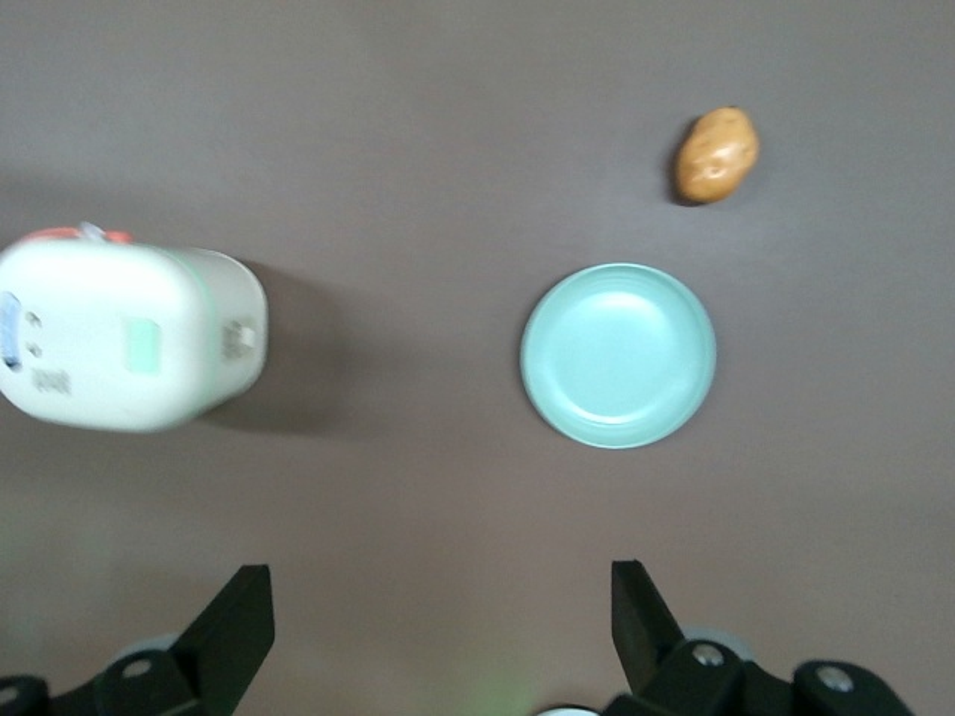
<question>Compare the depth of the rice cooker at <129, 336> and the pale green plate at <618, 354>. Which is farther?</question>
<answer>the pale green plate</answer>
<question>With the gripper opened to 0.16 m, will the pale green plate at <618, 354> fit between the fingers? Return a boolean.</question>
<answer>false</answer>
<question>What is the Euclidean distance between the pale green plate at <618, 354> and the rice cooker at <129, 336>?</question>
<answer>45.2 cm</answer>
